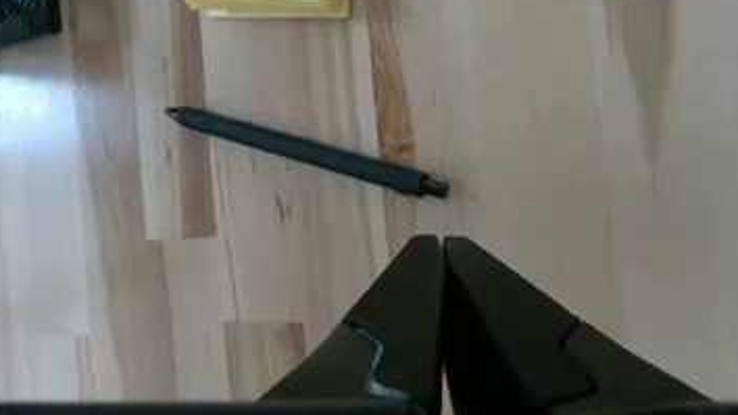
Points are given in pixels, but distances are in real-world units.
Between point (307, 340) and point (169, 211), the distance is 3.7 in.
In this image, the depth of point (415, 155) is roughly 10.6 in.
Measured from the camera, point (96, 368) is 14.1 in away.
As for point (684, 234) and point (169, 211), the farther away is point (169, 211).
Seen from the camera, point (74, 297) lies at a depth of 14.4 in.
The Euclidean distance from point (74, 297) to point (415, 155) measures 8.3 in.
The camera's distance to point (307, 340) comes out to 11.8 in.
